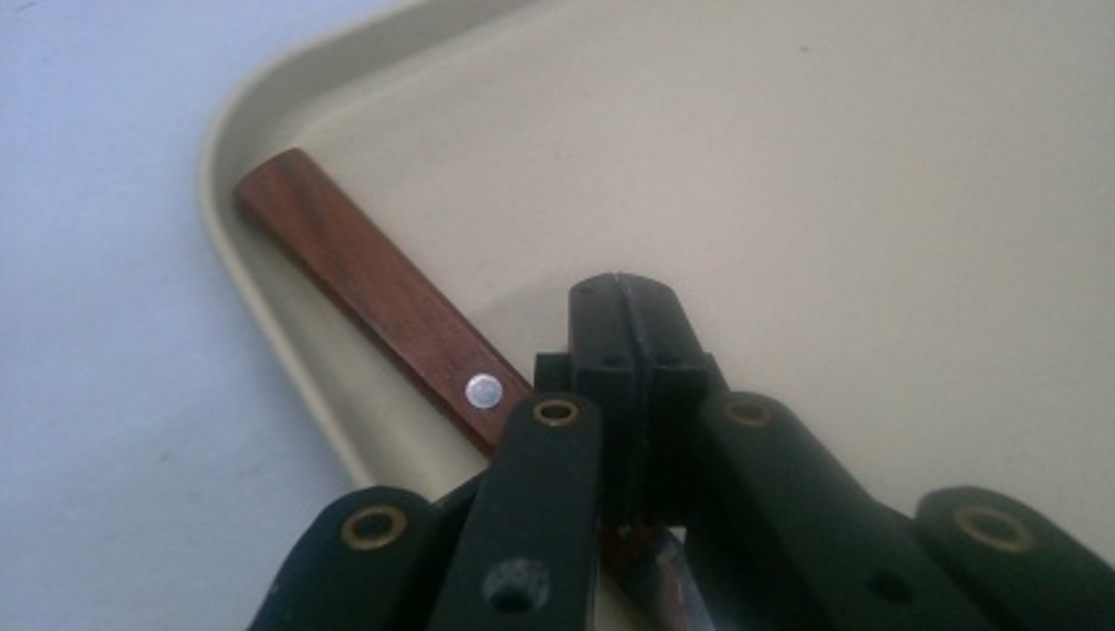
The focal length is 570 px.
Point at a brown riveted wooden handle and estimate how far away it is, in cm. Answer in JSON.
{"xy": [374, 282], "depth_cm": 10.4}
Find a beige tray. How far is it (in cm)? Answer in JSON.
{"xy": [829, 161], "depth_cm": 13.9}
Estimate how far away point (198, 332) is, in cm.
10.9
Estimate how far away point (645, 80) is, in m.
0.140
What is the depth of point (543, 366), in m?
0.088
